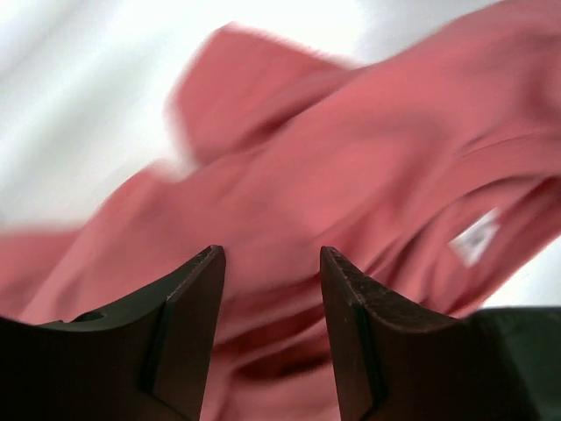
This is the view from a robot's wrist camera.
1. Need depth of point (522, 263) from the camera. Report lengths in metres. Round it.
0.18
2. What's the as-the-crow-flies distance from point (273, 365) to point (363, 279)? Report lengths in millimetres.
94
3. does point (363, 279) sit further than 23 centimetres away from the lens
nope
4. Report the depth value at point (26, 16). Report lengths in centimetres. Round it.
20
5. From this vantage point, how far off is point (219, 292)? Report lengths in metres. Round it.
0.14
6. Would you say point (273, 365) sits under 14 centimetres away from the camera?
nope
